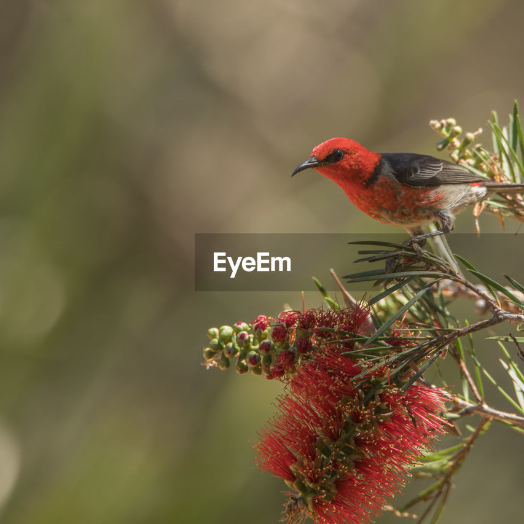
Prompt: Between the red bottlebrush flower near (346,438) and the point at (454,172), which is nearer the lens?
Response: the red bottlebrush flower near (346,438)

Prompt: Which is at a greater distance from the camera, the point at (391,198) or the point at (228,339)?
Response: the point at (391,198)

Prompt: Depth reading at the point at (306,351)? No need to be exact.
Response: 11 inches

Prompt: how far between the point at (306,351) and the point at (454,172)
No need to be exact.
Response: 6 inches

